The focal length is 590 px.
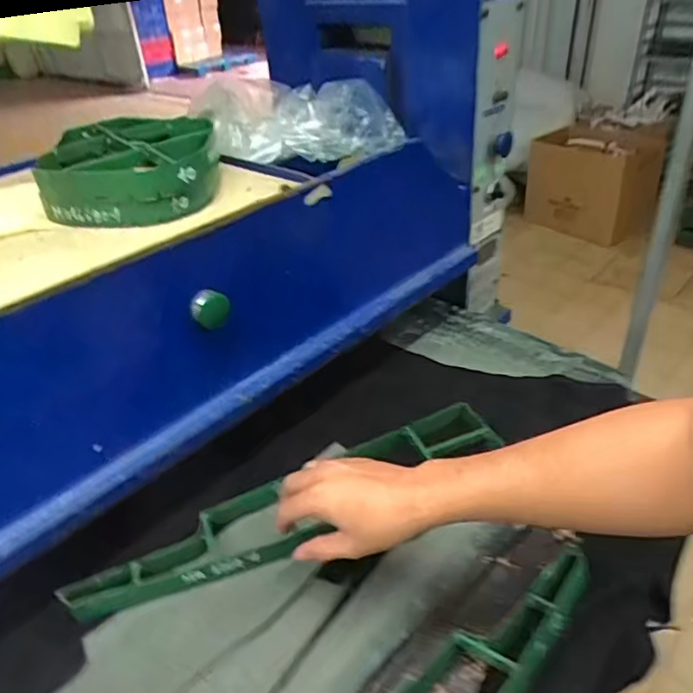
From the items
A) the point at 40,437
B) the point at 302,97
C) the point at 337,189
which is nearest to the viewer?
the point at 40,437

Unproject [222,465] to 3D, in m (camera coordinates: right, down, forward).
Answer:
(-0.168, 0.162, 0.797)

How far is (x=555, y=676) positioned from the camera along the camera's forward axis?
526 millimetres

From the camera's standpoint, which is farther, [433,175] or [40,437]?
[433,175]

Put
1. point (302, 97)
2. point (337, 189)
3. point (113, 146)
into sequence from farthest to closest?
point (302, 97) → point (337, 189) → point (113, 146)

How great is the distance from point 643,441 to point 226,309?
0.404 m

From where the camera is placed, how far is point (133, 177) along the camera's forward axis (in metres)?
0.604

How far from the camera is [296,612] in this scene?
58.5cm

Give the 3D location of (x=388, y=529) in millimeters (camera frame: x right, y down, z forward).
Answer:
(35, 153, 492)

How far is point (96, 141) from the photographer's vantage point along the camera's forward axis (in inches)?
28.60

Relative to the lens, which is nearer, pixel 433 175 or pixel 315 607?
pixel 315 607

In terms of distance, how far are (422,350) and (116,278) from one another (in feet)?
1.580

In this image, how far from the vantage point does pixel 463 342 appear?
0.928m

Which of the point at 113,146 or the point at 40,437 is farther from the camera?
the point at 113,146

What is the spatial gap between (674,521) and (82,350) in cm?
52.4

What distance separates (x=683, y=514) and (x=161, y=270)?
511mm

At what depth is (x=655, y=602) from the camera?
1.945 ft

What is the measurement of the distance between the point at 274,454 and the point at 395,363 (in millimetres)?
218

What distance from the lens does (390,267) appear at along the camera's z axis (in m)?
1.014

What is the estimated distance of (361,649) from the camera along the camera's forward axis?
1.772 feet

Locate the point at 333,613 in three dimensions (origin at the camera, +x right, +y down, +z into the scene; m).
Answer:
(-0.013, 0.260, 0.573)

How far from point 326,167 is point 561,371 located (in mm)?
441

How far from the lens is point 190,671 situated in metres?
0.539
